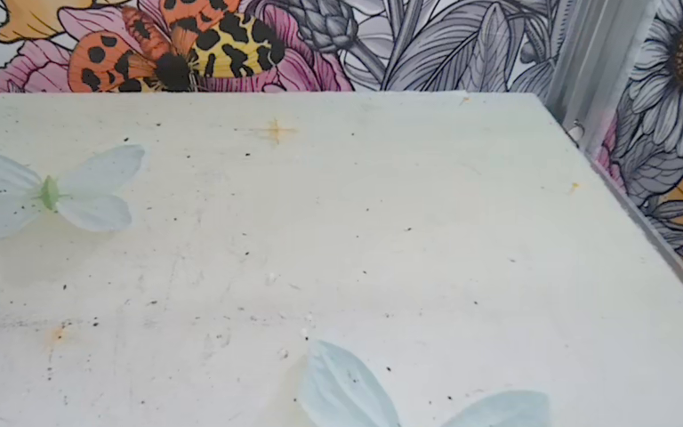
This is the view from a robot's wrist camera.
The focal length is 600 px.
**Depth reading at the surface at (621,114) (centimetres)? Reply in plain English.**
The distance from the camera to the surface at (621,114) is 47.7 centimetres.

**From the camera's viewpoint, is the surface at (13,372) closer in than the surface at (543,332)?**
yes

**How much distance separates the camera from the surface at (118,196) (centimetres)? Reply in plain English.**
The depth of the surface at (118,196) is 33.0 centimetres.

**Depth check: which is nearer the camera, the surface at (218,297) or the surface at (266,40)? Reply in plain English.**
Looking at the surface at (218,297) and the surface at (266,40), what sits nearer the lens is the surface at (218,297).

